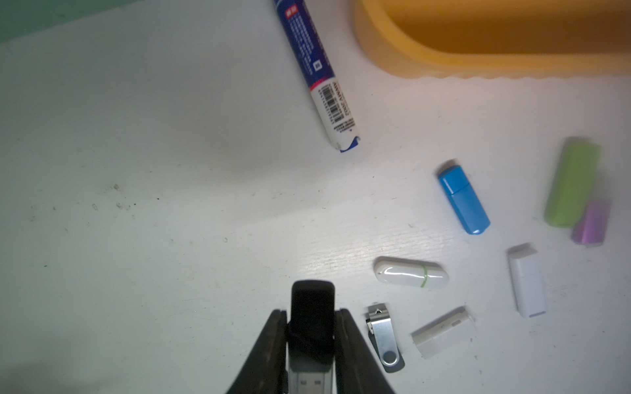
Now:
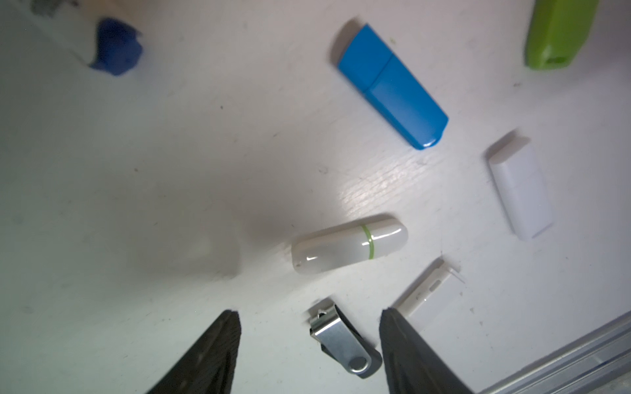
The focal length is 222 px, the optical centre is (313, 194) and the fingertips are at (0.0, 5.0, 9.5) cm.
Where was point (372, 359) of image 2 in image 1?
[399, 359]
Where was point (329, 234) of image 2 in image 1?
[402, 263]
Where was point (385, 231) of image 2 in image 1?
[435, 274]
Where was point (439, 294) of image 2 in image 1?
[456, 332]
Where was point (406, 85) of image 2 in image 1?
[471, 199]
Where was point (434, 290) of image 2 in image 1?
[455, 326]
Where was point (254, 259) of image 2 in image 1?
[354, 260]
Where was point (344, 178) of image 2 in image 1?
[420, 233]
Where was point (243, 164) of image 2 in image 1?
[370, 207]
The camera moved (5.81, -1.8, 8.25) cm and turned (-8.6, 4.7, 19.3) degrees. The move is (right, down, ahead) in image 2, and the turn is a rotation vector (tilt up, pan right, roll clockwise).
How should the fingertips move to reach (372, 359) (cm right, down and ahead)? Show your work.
Match in image 1: (399, 359)
Lens distortion: small
Corrected for the turn = (399, 359) rotated by (8.6, -4.7, -19.3) degrees = (411, 279)
Shift in y = 279 - 359 = -80 px
Pixels from centre = 279 - 194 = 85 px
Depth = (focal length · move down - pixels from centre · move ahead) / shift = (222 · (-1.8) - 85 · 8.25) / (-80) = (-399.6 - 701.25) / (-80) = -1100.85 / (-80) = 13.8 cm
Right of the camera ≈ 3.7 cm
Down from the camera ≈ 9.7 cm
Offset = (right, down, depth) - fingertips = (3.7, 9.7, 13.8) - (0.0, 5.0, 9.5) = (3.7, 4.7, 4.3) cm
Would closing now pinch that exact spot? no
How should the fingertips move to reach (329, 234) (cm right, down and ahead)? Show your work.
Match in image 1: (402, 263)
Lens distortion: small
Corrected for the turn = (402, 263) rotated by (8.6, -4.7, -19.3) degrees = (391, 199)
Shift in x = 391 - 329 = 62 px
Pixels from centre = 391 - 313 = 78 px
Depth = (focal length · move right - pixels from centre · move ahead) / shift = (222 · 5.81 - 78 · 8.25) / 62 = (1289.82 - 643.5) / 62 = 646.32 / 62 = 10.4 cm
Right of the camera = (x - centre x) · depth / focal length = (329 - 313) · 10.4 / 222 = 0.7 cm
Down from the camera = (y - centre y) · depth / focal length = (234 - 194) · 10.4 / 222 = 1.9 cm
Offset = (right, down, depth) - fingertips = (0.7, 1.9, 10.4) - (0.0, 5.0, 9.5) = (0.7, -3.1, 0.9) cm
Would closing now pinch that exact spot? no
